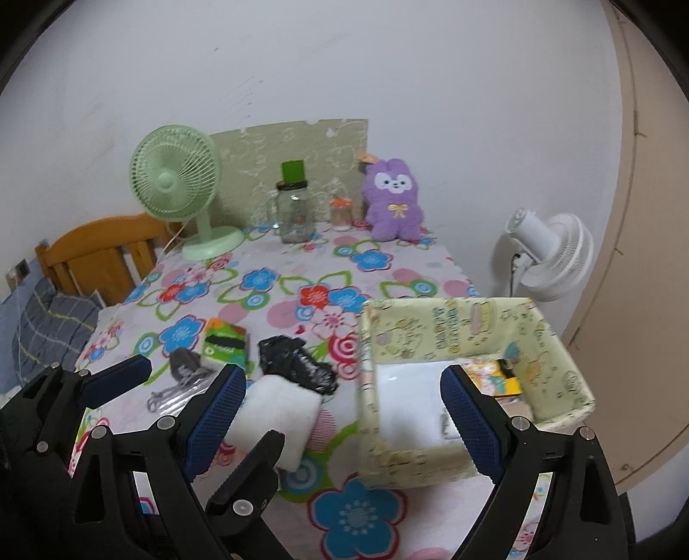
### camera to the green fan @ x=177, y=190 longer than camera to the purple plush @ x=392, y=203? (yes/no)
no

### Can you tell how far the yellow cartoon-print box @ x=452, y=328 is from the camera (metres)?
0.263

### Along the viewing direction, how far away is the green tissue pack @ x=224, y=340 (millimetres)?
300

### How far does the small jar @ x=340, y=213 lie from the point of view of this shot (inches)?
24.6

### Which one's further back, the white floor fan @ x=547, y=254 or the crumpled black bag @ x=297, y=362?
white floor fan

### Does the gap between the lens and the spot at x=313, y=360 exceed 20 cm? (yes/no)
yes

